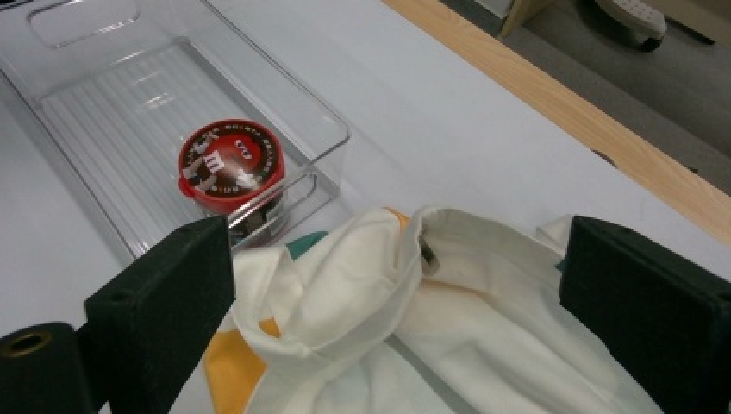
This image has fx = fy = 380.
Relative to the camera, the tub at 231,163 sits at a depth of 9.1 in.
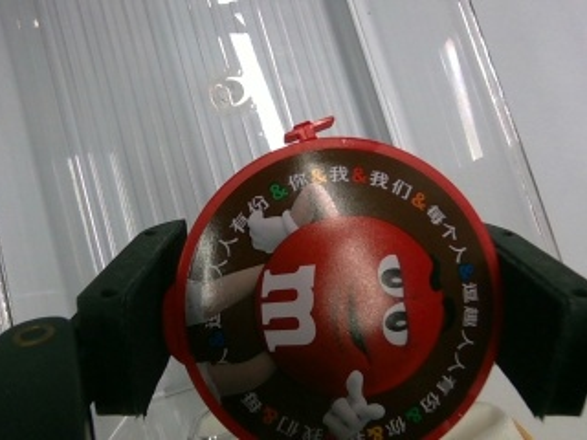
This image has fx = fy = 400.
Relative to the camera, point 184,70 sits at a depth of 7.5 in.
